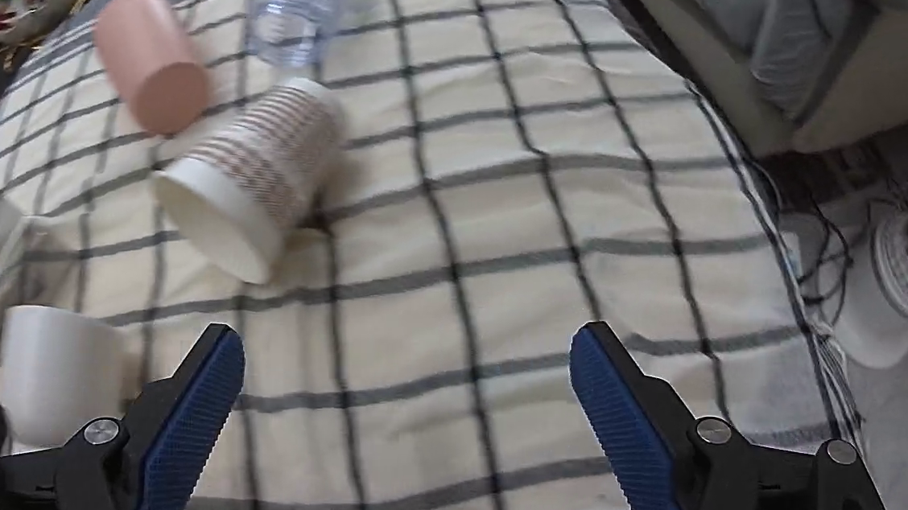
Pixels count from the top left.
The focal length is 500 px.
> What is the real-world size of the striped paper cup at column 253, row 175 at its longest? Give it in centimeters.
10.0 centimeters
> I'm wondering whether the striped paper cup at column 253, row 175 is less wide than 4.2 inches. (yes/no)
Yes
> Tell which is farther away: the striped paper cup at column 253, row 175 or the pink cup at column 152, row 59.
The pink cup
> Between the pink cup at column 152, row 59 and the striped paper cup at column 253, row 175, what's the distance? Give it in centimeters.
13.8 centimeters
